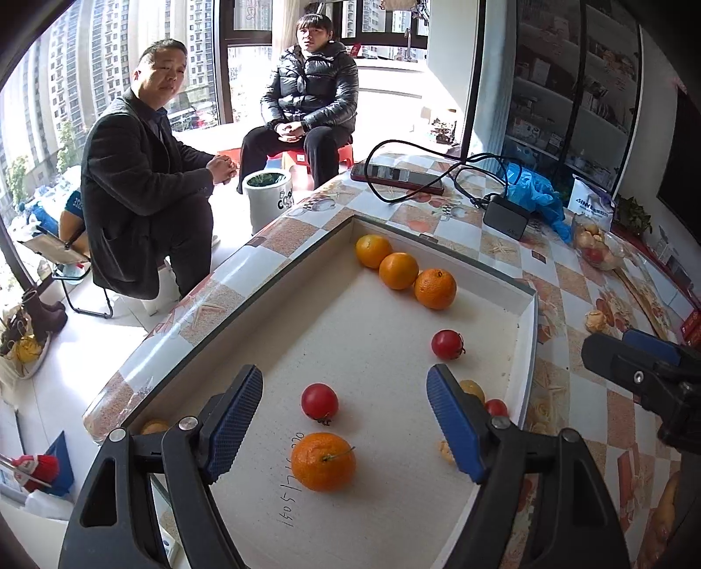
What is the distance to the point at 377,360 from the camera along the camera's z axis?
0.198 meters

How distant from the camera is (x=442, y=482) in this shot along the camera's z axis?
135 mm

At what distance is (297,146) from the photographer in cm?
121.0

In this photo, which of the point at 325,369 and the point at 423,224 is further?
the point at 423,224

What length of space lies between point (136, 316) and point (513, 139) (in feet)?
7.578

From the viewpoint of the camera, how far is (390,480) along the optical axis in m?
0.137

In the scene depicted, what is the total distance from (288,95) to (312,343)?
4.573 ft

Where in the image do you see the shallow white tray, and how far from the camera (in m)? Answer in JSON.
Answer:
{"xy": [528, 350], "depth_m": 0.175}

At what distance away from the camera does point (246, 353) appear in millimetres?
195

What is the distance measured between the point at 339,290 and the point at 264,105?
137.3 centimetres

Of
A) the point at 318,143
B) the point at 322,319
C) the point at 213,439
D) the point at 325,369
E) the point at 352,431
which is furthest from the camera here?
the point at 318,143

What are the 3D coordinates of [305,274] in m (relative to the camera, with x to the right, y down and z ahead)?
(-0.035, -0.022, 0.243)

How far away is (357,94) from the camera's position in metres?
1.056

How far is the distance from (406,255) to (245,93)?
6.789ft

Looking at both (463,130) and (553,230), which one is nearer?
(553,230)

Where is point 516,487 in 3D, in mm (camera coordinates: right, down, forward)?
(42, 46, 43)

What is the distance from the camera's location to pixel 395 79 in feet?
3.909

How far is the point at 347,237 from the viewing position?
0.925ft
